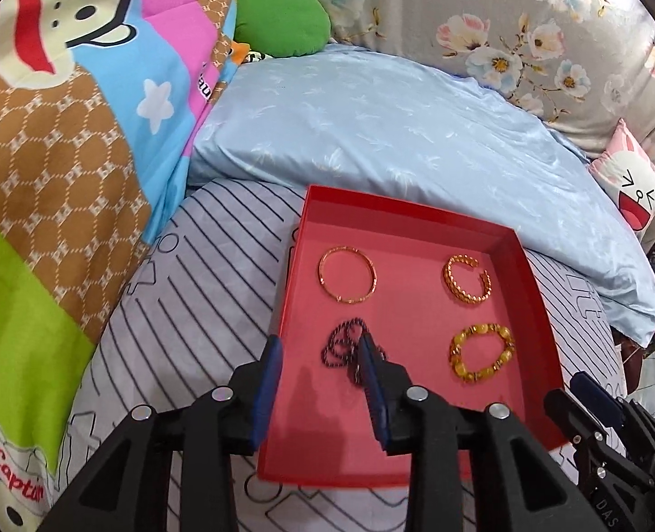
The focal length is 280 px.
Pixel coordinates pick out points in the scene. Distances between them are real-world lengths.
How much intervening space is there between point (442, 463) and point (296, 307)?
18.7 centimetres

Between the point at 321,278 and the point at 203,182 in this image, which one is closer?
the point at 321,278

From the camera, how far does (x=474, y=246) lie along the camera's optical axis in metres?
0.295

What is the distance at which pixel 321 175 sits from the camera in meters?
0.310

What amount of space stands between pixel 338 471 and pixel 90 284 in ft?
0.787

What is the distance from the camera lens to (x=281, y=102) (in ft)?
1.283

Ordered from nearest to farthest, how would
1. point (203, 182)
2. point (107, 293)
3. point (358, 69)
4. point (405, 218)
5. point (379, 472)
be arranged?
point (379, 472), point (107, 293), point (405, 218), point (203, 182), point (358, 69)

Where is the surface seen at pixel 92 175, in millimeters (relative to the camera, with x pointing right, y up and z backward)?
(-192, 75, -158)

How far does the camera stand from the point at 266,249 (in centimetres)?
26.3

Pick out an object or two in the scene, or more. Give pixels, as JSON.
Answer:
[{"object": "dark purple beaded chain", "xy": [349, 346]}]

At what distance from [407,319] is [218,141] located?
11.80 inches

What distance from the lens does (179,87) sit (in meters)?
0.244

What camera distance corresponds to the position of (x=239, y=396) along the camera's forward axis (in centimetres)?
7.6

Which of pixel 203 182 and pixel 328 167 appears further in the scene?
pixel 203 182

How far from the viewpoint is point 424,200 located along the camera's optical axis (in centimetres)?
31.2

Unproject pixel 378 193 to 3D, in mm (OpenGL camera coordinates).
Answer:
(60, 84, -314)

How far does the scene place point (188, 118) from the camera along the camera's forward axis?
0.943 ft

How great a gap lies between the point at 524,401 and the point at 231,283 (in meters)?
0.300
